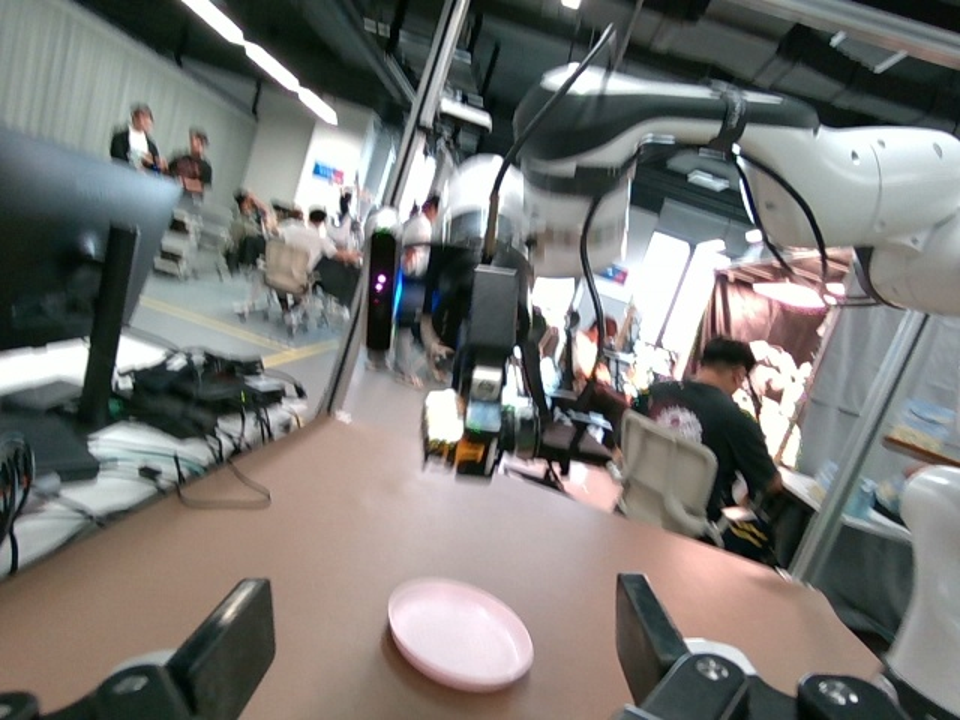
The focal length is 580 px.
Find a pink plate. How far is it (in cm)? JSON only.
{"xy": [455, 630], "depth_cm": 71.0}
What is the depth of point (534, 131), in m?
0.451
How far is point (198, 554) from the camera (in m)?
0.719
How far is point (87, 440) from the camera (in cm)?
89.7
